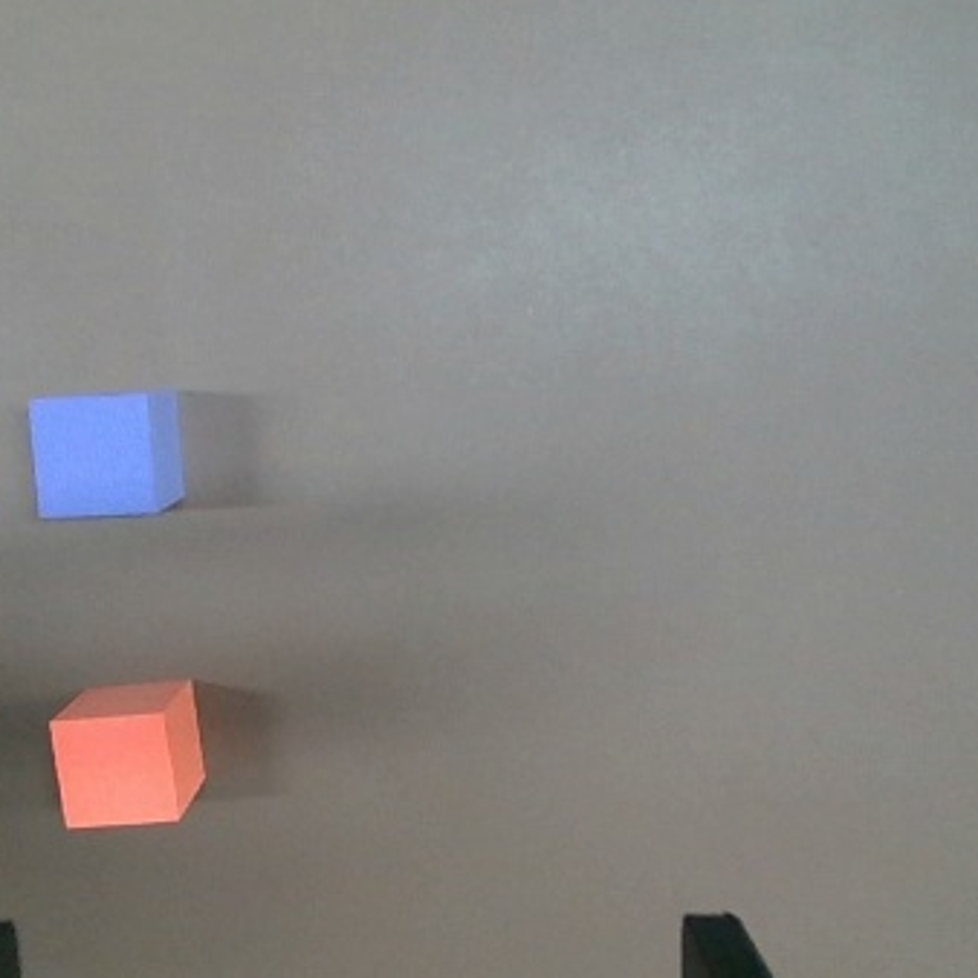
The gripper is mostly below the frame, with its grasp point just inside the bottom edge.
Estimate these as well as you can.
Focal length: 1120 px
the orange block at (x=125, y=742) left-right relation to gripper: Left
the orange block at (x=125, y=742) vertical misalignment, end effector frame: Down by 99 millimetres
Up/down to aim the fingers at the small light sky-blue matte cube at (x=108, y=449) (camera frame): Up
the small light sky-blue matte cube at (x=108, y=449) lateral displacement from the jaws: Left by 142 millimetres
